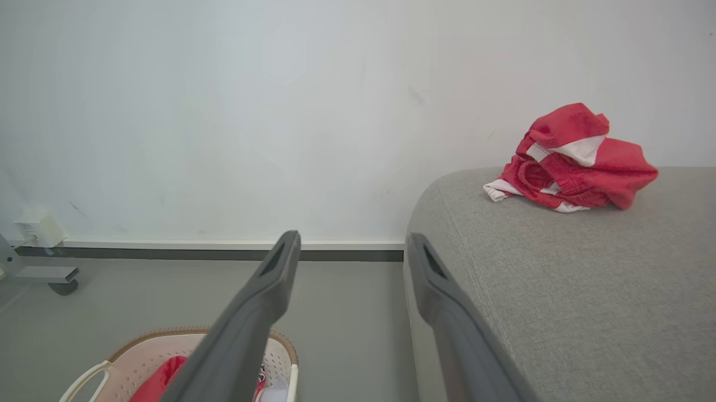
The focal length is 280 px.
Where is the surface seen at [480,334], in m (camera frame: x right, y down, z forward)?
(0.030, 0.027, 0.065)

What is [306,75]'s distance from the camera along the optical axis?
0.52 metres

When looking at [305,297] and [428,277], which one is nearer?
[428,277]

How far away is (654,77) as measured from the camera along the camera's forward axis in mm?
480

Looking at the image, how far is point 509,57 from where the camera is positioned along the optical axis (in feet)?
1.59

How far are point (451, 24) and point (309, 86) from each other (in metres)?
0.28

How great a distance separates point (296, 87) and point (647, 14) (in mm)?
640

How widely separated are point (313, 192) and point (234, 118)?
23.1 centimetres

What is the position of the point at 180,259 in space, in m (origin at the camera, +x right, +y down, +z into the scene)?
(-0.525, 0.108, 0.804)

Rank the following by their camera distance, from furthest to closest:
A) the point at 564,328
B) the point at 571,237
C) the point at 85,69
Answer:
1. the point at 85,69
2. the point at 571,237
3. the point at 564,328

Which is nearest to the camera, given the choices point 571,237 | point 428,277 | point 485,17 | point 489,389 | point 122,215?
point 489,389

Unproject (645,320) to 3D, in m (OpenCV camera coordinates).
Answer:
(0.220, 0.074, 0.195)

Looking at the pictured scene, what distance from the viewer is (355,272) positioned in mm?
748

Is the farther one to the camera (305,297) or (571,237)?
(305,297)

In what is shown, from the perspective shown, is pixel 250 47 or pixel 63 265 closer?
pixel 250 47

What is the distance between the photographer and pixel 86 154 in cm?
63.2

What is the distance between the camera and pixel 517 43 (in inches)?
18.55

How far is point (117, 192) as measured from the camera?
27.07 inches

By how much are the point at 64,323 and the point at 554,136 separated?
1042 millimetres

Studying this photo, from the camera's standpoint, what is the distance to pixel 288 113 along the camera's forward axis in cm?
56.1

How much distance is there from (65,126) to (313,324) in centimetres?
73.3

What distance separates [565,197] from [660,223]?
9.4 cm

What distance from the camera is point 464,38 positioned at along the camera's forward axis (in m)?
0.47
